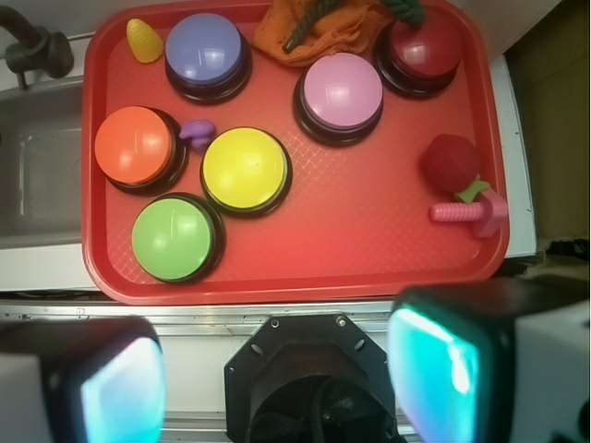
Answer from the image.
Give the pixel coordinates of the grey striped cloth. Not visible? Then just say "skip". skip
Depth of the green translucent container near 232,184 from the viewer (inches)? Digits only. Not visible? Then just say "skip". skip
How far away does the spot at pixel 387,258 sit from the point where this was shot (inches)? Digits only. 12.0
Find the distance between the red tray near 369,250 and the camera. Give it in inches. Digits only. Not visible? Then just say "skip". 12.1
